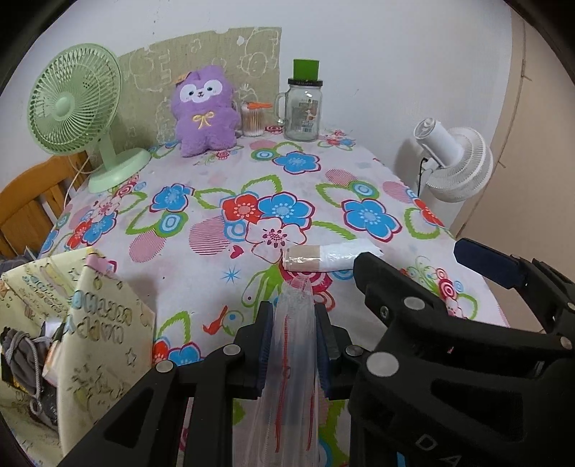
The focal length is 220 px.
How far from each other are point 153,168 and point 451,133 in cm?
87.9

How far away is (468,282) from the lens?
208 mm

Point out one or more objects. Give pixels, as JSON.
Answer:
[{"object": "clear plastic bag", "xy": [293, 376]}, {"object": "yellow printed box", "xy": [83, 334]}]

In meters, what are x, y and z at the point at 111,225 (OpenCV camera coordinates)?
(-0.272, -0.039, 0.256)

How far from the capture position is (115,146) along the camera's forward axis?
0.411 m

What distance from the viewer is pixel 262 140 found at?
0.440 meters

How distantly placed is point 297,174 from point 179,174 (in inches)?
8.26

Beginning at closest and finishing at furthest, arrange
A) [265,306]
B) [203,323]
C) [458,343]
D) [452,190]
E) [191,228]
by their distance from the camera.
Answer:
1. [458,343]
2. [265,306]
3. [203,323]
4. [191,228]
5. [452,190]

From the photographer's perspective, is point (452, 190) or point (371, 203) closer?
point (371, 203)

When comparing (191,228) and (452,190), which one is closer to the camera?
(191,228)

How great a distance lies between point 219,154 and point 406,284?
1.388 ft

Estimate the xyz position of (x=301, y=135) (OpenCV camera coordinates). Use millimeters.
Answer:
(26, -246, 427)

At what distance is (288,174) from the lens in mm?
338

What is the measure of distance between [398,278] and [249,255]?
0.557 feet

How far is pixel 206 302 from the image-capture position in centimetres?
18.8

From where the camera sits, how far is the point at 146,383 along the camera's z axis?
5.1 cm

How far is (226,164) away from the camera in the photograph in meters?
0.362

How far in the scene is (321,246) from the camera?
0.212 m
